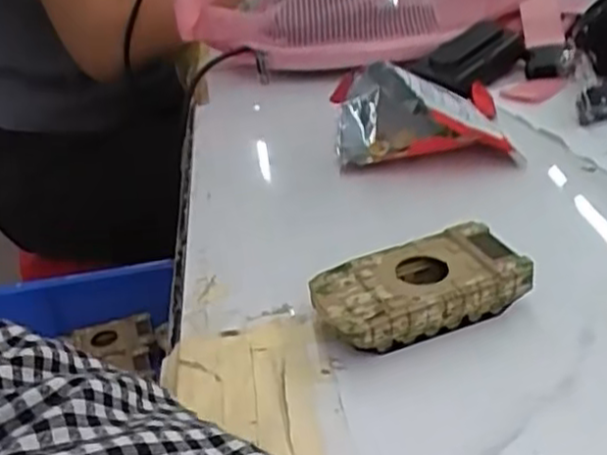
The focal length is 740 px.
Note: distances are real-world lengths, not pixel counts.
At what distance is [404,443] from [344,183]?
0.231 meters

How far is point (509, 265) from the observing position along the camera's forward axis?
338mm

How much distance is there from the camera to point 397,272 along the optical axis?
352 millimetres

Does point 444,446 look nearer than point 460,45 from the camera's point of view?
Yes

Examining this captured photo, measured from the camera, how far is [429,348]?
1.113ft

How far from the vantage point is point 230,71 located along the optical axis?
25.97 inches

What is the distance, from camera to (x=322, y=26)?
63.7 centimetres

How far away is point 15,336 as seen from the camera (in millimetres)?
281

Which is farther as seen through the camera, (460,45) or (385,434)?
(460,45)

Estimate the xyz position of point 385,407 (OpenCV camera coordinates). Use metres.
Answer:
(0.034, 0.074, 0.306)

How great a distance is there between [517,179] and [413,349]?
0.171m

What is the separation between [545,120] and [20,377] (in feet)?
1.307

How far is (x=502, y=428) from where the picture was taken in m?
0.290

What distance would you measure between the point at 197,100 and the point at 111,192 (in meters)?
0.351

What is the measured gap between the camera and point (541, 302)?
0.353m

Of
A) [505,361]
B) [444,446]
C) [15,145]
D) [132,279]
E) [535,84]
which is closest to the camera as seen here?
[444,446]

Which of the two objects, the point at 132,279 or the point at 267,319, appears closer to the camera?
the point at 267,319

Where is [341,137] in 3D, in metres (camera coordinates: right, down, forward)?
(0.026, -0.061, 0.504)

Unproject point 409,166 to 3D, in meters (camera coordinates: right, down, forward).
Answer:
(0.069, -0.040, 0.486)

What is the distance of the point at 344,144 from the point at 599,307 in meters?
0.213

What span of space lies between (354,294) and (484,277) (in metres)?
0.059

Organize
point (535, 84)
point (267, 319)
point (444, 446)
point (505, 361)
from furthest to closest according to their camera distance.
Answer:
point (535, 84) → point (267, 319) → point (505, 361) → point (444, 446)

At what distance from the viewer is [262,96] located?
2.049ft
